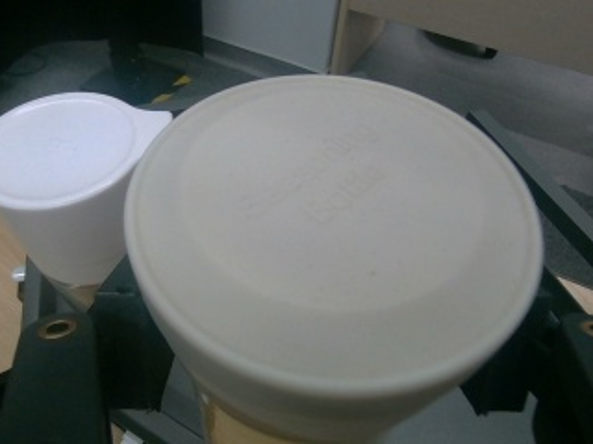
* **range the cream lid at [336, 246] to pixel [521, 91] (centimetres):** 200
* **the cream lid at [336, 246] depth (centimetres):** 6
* **depth to pixel [60, 63] (centimetres):** 161
* **depth to the tabbed lid at [56, 171] (centimetres):** 12
